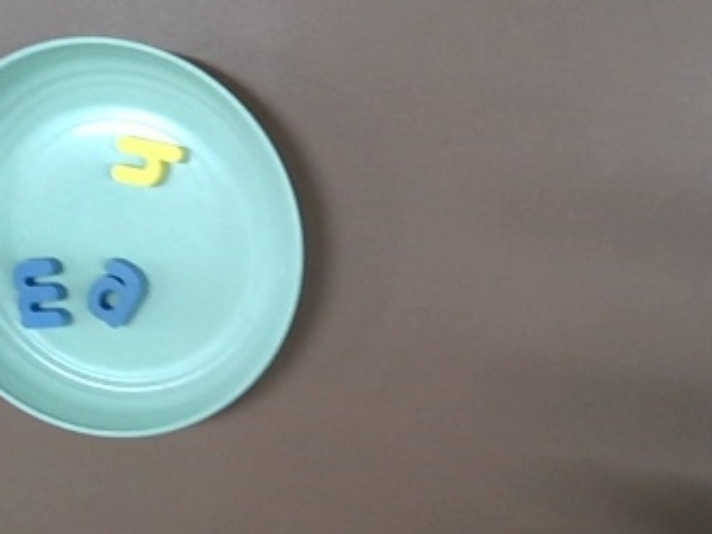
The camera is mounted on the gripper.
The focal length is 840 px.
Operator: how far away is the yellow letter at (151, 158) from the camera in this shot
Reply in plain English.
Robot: From the viewpoint of this photo, the yellow letter at (151, 158) is 41.7 cm away.
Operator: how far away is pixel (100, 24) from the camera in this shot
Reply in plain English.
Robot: From the viewpoint of this photo, pixel (100, 24) is 41.7 cm away.
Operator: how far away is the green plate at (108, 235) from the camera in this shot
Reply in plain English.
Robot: From the viewpoint of this photo, the green plate at (108, 235) is 43.4 cm away.
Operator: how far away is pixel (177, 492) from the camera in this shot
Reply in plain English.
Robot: From the viewpoint of this photo, pixel (177, 492) is 46.3 cm away.
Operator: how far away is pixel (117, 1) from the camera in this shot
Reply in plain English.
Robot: From the viewpoint of this photo, pixel (117, 1) is 41.4 cm away.
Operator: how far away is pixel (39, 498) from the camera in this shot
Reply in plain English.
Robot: From the viewpoint of this photo, pixel (39, 498) is 47.2 cm away.
